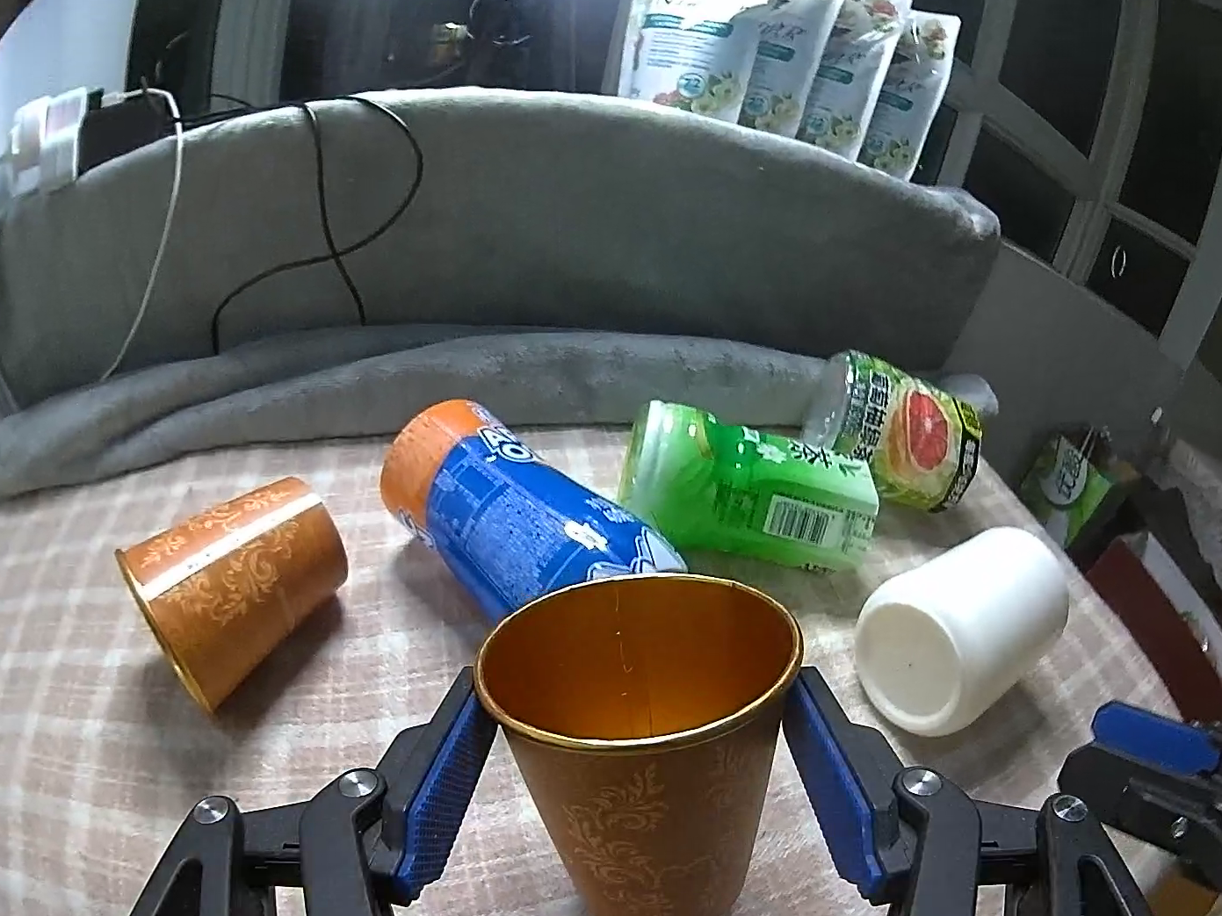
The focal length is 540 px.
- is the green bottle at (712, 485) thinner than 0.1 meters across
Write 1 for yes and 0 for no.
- 1
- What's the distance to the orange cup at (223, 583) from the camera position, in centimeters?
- Looks like 14.1 centimeters.
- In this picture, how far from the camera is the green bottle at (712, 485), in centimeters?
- 22.6 centimeters from the camera.
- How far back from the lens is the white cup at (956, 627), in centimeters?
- It's about 17.1 centimeters away.
